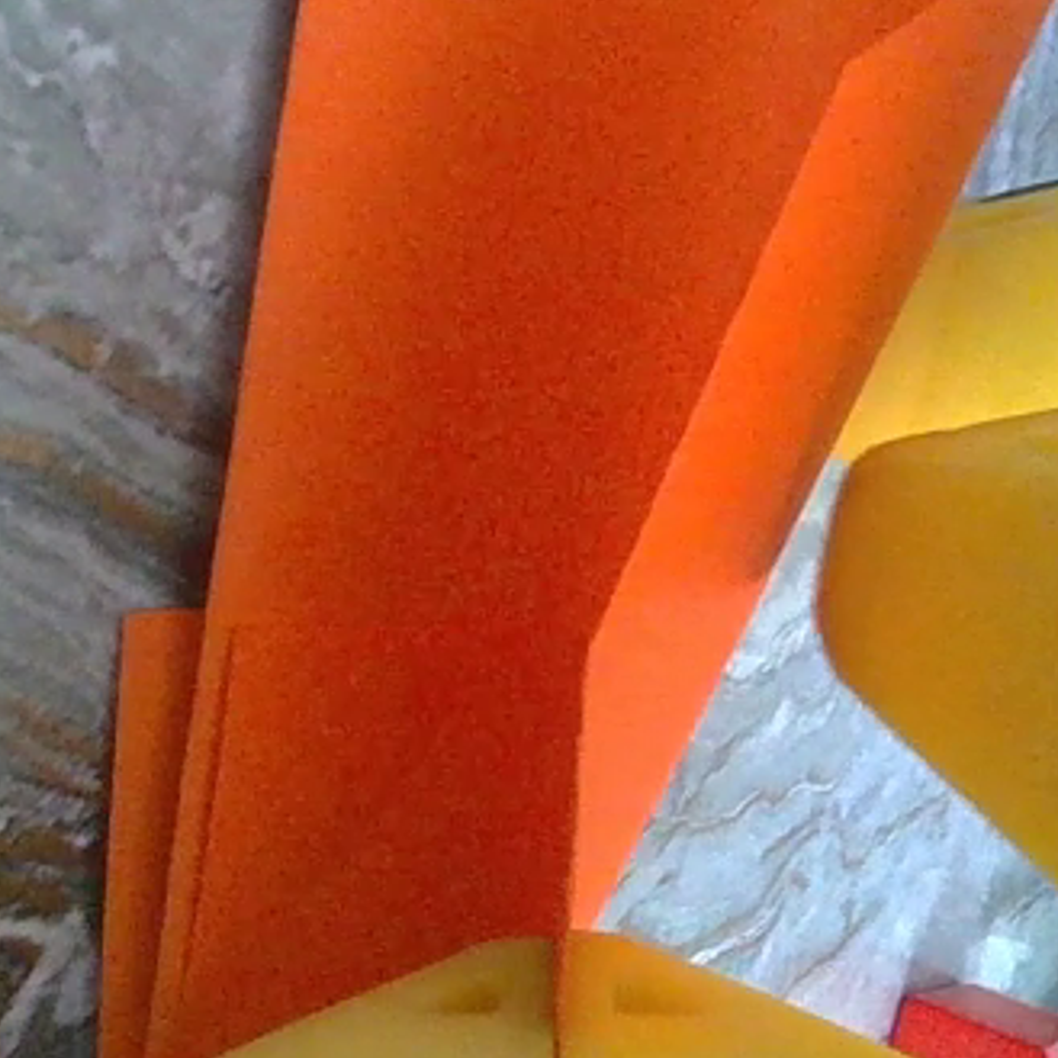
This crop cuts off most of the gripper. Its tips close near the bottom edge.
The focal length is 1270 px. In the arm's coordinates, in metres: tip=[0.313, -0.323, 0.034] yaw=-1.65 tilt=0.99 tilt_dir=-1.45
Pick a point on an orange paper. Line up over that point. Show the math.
Orange paper: pixel (660, 40)
Where the gripper would land: (361, 926)
Gap right in the image ≈ 0.009 m
Gap up in the image ≈ 0.067 m
Image right, in the arm's axes = (cos(yaw), sin(yaw)) = (cos(-1.65), sin(-1.65)) = (-0.079, -0.997)
Image up, in the arm's axes = (-sin(yaw), cos(yaw)) = (0.997, -0.079)
Move = gap right · image right + gap up · image up = 0.009 · (-0.079, -0.997) + 0.067 · (0.997, -0.079) = (0.066, -0.014) m
New position = tip + move = (0.313, -0.323) + (0.066, -0.014) = (0.379, -0.337) m
Length of the move = √(0.066² + (-0.014)²) = 0.067 m
Lined up already (within 0.02 m)? 0.067 ≥ 0.02, so no
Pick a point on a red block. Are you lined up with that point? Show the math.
Red block: pixel (998, 1043)
Where the gripper would land: (361, 926)
Gap right in the image ≈ 0.159 m
Gap up in the image ≈ -0.108 m
Image right, in the arm's axes = (cos(yaw), sin(yaw)) = (cos(-1.65), sin(-1.65)) = (-0.079, -0.997)
Image up, in the arm's axes = (-sin(yaw), cos(yaw)) = (0.997, -0.079)
Move = gap right · image right + gap up · image up = 0.159 · (-0.079, -0.997) + (-0.108) · (0.997, -0.079) = (-0.120, -0.150) m
New position = tip + move = (0.313, -0.323) + (-0.120, -0.150) = (0.193, -0.473) m
Length of the move = √((-0.120)² + (-0.150)²) = 0.192 m
Lined up (within 0.02 m)? 0.192 ≥ 0.02, so no
